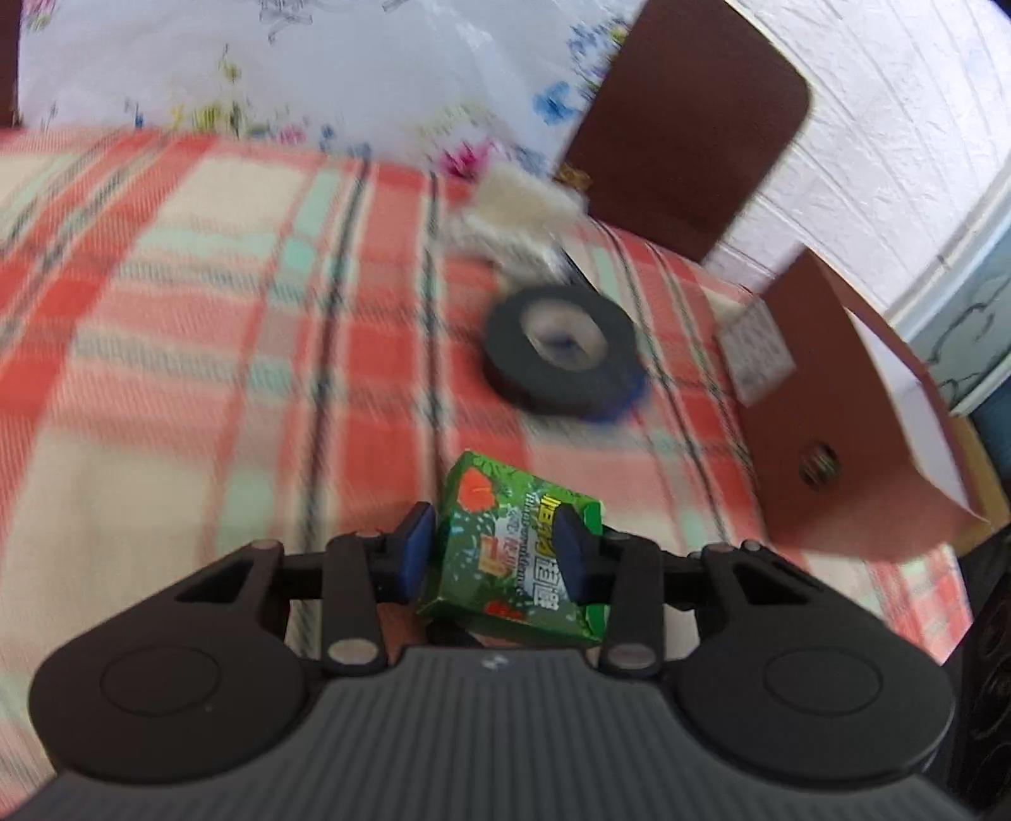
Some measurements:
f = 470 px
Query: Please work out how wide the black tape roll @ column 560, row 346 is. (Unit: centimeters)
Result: 7
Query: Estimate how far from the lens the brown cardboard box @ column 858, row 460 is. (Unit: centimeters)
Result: 19
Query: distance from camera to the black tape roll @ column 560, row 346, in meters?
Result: 0.21
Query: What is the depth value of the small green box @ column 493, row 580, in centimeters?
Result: 13
